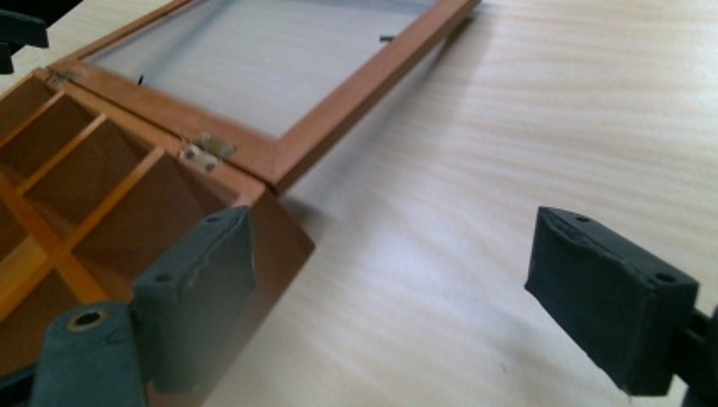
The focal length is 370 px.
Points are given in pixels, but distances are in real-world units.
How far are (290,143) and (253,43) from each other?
0.610ft

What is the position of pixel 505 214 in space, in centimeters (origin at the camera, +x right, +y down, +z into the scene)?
(6.4, 0.5, 16.0)

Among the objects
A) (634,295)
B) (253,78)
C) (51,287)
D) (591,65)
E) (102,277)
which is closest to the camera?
(634,295)

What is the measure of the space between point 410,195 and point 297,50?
16.2cm

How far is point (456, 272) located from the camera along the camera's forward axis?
153mm

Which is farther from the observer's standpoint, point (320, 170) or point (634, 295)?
point (320, 170)

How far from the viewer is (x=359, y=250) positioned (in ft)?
0.56

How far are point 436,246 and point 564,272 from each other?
0.08 m

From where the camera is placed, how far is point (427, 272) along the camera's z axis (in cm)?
15.7

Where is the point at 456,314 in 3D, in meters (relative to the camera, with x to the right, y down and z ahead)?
(0.038, 0.044, 0.144)

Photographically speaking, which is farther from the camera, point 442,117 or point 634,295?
point 442,117

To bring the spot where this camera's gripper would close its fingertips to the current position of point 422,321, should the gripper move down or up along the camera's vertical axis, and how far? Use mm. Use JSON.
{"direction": "down", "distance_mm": 41}

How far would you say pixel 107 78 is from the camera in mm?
227

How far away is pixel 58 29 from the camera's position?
0.45 meters

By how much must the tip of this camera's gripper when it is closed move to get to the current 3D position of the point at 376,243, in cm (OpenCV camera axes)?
(0.0, 1.2, 5.8)

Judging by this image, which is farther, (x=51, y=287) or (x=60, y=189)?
(x=60, y=189)

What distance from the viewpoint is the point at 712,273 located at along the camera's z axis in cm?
12.7

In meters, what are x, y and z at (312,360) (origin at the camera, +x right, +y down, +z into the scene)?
(-0.019, 0.065, 0.151)

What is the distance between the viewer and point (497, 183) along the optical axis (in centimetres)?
16.9

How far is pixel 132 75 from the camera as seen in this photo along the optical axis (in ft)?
1.08

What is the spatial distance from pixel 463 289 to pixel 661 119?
0.384ft

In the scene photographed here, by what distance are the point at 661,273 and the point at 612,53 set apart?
0.563 feet

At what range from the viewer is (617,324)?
0.225ft

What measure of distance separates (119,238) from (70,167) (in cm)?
6.8

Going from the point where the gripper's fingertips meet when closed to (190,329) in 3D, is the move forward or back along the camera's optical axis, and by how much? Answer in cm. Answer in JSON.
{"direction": "back", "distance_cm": 4.6}

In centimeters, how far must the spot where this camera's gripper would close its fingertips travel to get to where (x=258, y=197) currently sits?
4.6

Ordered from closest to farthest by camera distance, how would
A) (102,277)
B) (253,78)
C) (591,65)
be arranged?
(102,277) → (591,65) → (253,78)
